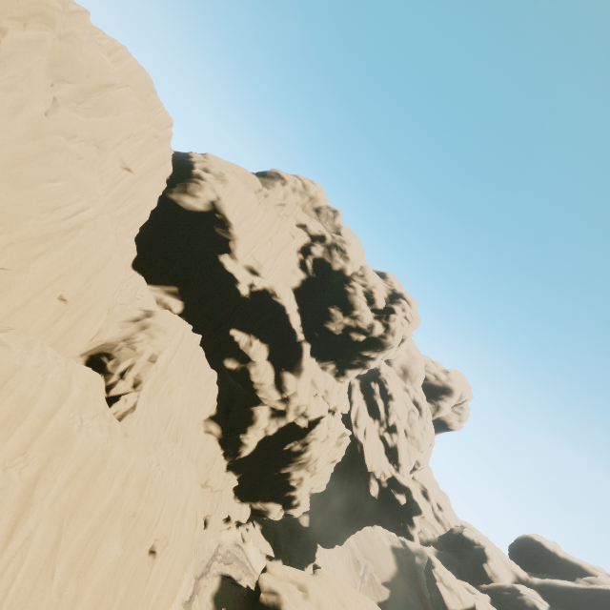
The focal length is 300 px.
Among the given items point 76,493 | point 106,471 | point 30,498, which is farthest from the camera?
point 106,471

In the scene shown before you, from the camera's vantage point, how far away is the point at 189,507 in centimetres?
1745

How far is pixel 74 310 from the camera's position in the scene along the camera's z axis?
1533cm

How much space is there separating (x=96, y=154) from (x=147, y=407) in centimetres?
1757

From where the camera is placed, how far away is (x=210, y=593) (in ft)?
85.8

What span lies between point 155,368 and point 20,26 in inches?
695

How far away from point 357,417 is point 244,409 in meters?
27.6

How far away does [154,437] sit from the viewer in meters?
18.0

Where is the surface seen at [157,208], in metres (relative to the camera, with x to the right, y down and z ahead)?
(-15.60, -10.25, 32.31)

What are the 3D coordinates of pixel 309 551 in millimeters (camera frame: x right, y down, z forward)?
(694, 39886, 49375)

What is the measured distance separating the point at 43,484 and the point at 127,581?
840 centimetres

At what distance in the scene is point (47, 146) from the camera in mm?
14930

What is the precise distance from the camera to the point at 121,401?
17.5m

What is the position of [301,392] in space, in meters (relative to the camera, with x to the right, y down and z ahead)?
(-0.39, 10.20, 35.69)

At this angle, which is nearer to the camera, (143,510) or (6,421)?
(6,421)

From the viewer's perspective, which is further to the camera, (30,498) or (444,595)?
(444,595)

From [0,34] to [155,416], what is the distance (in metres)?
19.4

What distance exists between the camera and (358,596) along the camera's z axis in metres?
30.6

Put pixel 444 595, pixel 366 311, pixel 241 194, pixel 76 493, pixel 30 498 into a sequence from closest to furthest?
pixel 30 498
pixel 76 493
pixel 241 194
pixel 366 311
pixel 444 595

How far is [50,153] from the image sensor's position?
15.1 meters

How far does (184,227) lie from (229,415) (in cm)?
2118

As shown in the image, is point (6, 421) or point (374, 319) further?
point (374, 319)

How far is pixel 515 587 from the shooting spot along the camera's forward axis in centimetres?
6544
